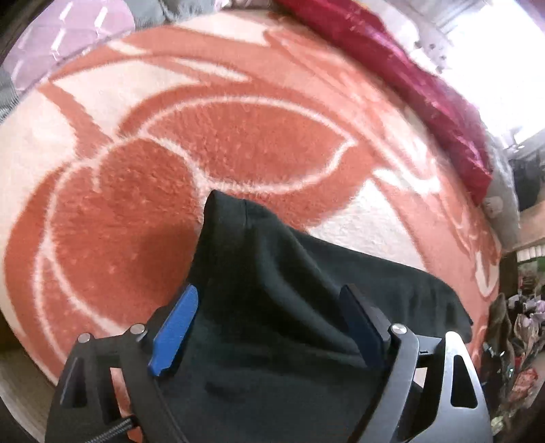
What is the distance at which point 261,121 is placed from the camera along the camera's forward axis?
279 mm

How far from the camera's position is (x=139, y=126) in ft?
0.696

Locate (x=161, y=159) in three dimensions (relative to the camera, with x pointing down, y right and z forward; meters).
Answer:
(-0.081, -0.125, 0.212)

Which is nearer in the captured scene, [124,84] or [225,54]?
[124,84]

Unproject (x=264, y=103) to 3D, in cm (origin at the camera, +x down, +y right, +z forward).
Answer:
(-20.0, -0.8, 29.2)

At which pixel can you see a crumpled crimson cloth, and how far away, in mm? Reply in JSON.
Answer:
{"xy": [425, 95], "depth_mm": 494}

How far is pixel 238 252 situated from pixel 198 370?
0.437 ft

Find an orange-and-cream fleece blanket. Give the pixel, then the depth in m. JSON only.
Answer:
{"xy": [238, 136], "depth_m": 0.257}

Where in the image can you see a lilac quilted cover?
[68,34]

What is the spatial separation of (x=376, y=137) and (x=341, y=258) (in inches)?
11.70

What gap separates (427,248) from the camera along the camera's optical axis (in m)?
0.344

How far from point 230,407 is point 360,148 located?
0.436 m

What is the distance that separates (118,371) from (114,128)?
11.44 inches

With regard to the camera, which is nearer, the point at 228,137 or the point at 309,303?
the point at 309,303

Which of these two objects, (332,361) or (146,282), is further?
(332,361)

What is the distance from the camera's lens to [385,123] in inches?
16.60

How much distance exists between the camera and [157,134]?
21.8 centimetres

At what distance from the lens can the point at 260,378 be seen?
18.0cm

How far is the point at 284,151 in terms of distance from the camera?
276mm

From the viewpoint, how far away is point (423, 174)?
0.422m
